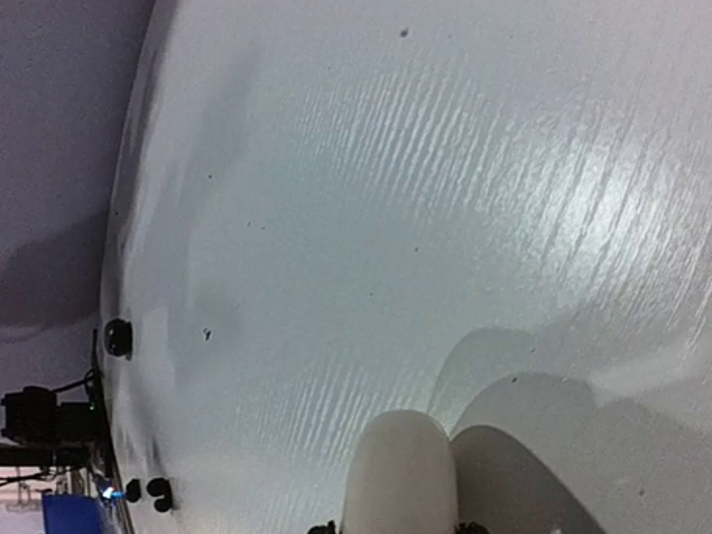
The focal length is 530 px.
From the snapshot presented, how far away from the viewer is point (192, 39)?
1.332 ft

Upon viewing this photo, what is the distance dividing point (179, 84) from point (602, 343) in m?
0.416

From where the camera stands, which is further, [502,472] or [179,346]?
[179,346]

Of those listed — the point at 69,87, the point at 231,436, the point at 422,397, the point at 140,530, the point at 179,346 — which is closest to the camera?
the point at 422,397

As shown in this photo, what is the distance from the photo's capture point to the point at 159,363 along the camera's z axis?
0.389m

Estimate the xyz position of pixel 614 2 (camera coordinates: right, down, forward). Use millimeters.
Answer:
(52, -55, 92)

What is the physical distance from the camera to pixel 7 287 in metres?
0.806

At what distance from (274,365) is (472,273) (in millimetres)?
111

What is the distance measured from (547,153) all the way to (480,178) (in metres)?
0.020

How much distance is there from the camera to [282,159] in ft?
0.716

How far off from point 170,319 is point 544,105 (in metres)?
0.315

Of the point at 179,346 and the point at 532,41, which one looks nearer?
the point at 532,41

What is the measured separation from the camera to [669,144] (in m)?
0.082

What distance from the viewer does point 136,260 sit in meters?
0.510

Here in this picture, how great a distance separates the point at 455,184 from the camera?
0.425 ft

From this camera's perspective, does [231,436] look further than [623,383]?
Yes

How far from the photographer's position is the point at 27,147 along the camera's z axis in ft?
2.431

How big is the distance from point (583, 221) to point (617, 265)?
0.012m

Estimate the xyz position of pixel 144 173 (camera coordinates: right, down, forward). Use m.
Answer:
(-0.219, -0.096, 0.517)

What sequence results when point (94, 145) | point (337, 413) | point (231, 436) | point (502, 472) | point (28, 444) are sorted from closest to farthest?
point (502, 472)
point (337, 413)
point (231, 436)
point (28, 444)
point (94, 145)

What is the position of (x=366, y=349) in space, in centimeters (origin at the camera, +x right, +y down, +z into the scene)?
(0.3, 2.4, 15.6)

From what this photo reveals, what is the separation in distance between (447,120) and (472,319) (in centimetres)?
5.2

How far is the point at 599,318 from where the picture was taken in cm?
9.3
